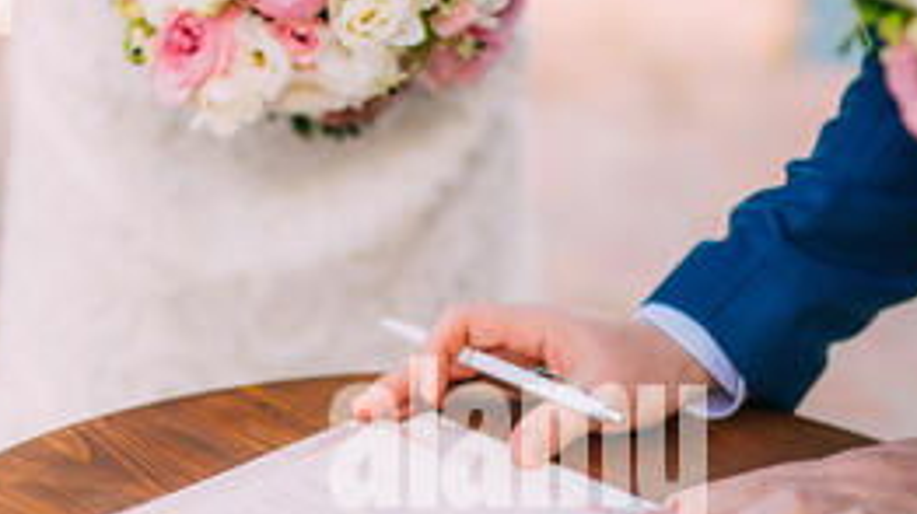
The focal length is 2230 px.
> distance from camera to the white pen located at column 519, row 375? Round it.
45 inches
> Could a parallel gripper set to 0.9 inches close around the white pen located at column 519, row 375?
yep
